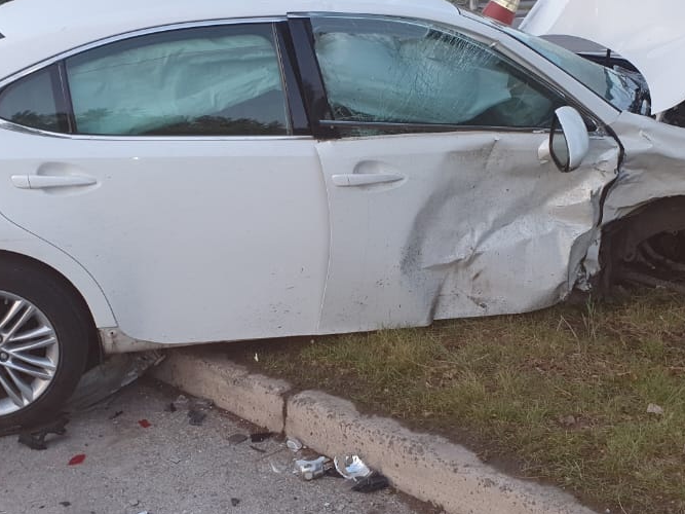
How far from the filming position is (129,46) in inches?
150

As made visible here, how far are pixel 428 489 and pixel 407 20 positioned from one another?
6.23 feet

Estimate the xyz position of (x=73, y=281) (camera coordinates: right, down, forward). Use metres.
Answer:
(-1.04, 0.09, 3.76)

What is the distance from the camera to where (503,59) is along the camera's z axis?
163 inches

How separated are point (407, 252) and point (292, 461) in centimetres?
98

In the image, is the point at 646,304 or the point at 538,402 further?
the point at 646,304

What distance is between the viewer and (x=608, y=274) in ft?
15.1

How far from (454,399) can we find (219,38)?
5.58 ft

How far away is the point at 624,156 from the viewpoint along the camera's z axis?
4175 millimetres

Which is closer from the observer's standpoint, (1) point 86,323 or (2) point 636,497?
(2) point 636,497

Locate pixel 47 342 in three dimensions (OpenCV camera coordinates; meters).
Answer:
(-1.15, 0.33, 3.80)

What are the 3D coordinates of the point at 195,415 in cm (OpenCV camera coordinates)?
(-63, 68, 418)

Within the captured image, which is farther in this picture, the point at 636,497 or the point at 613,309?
the point at 613,309

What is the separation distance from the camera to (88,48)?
12.4ft

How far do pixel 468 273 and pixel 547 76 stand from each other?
899 millimetres

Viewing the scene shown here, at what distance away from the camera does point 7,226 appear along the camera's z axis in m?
3.63

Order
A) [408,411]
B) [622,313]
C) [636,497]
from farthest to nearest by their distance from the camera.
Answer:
[622,313] → [408,411] → [636,497]

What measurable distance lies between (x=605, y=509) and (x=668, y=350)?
1.31 m

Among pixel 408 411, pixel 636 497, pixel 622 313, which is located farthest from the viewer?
pixel 622 313

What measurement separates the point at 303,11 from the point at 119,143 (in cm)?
94

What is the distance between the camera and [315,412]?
12.4ft

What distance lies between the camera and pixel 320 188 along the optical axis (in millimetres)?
3895

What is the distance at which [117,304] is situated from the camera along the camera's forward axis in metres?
3.86
